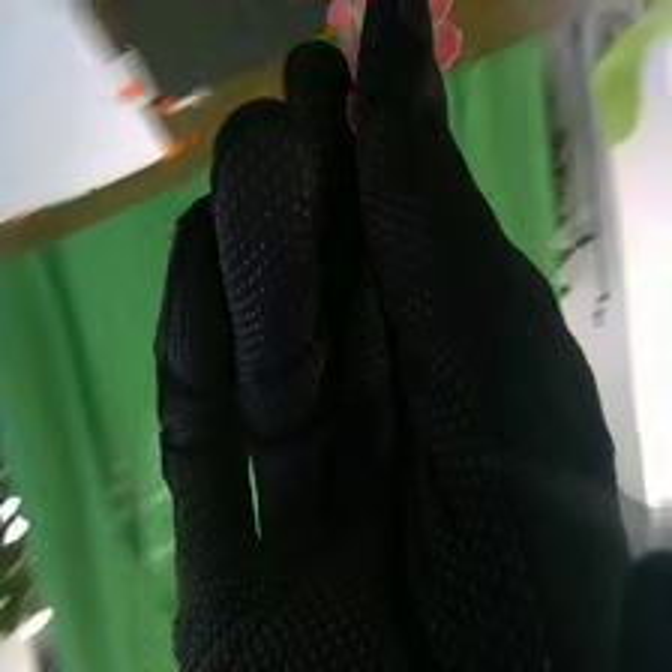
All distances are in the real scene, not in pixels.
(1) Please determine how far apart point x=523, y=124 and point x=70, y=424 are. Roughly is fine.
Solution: Around 1.76 m.
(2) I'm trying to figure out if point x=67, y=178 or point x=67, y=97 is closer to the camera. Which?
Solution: Point x=67, y=97.
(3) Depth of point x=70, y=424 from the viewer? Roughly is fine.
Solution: Around 1.11 m.
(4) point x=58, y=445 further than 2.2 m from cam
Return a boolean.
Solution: False
